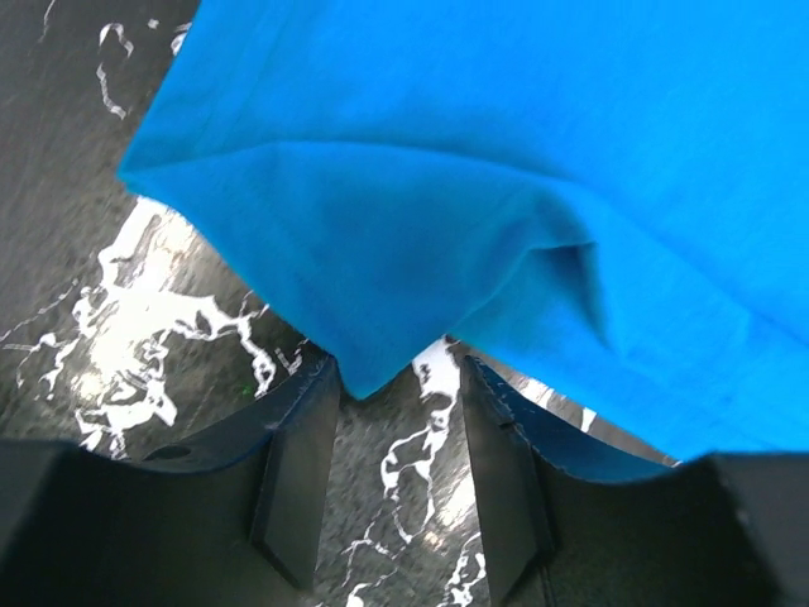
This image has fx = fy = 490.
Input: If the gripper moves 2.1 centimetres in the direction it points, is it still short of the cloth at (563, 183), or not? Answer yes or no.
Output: Yes
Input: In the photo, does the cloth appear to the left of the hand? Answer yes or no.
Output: No
